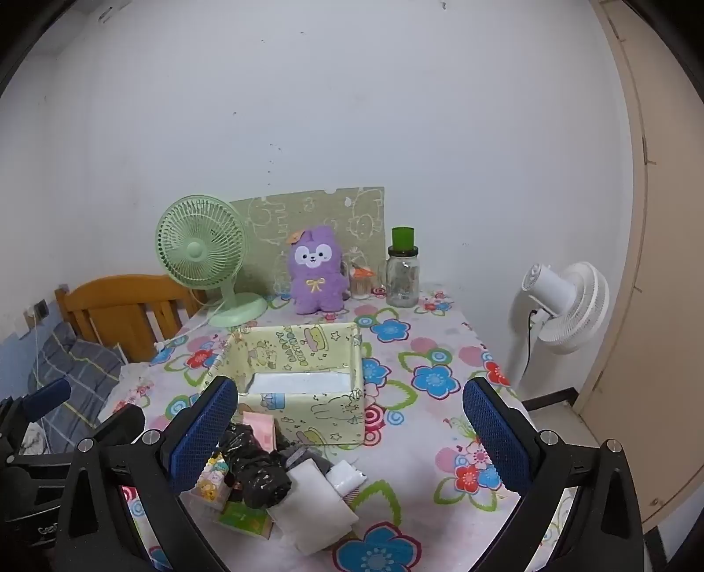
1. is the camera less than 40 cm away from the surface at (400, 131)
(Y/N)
N
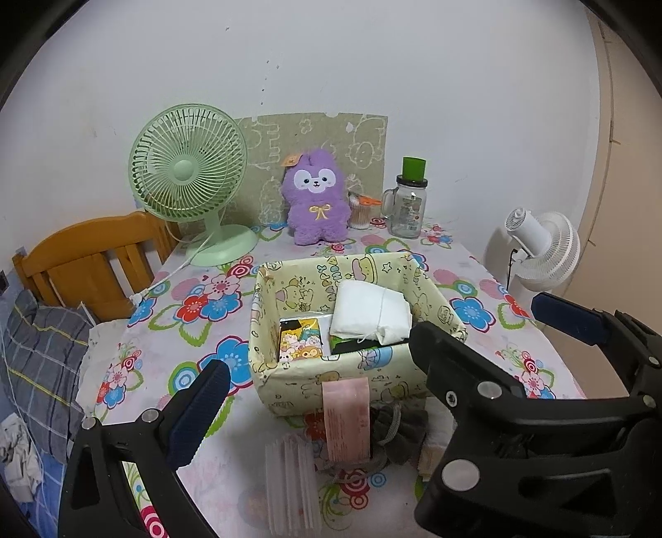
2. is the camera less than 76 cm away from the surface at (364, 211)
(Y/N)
Y
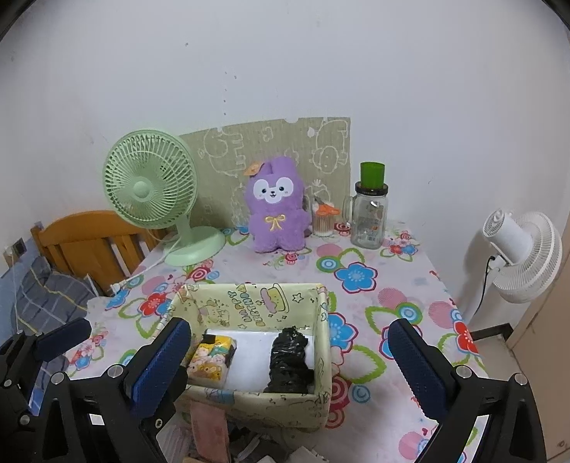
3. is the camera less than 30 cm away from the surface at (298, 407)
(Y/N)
Y
